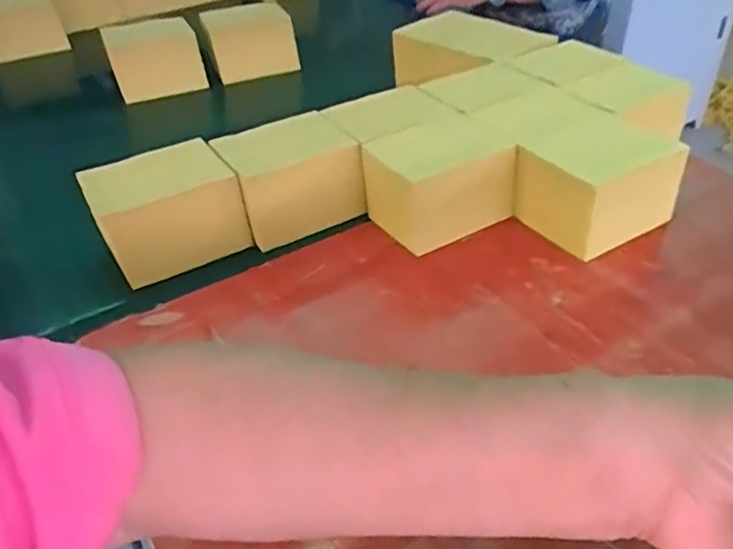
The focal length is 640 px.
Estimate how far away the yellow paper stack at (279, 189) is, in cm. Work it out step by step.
Endpoints: (242, 196), (360, 150)
True size: about 17.2 cm
Size in pixels = sqrt((360 - 242)^2 + (196 - 150)^2) = 127 px
Distance = focal length * true size / size in pixels = 640 * 17.2 / 127 = 86.7 cm
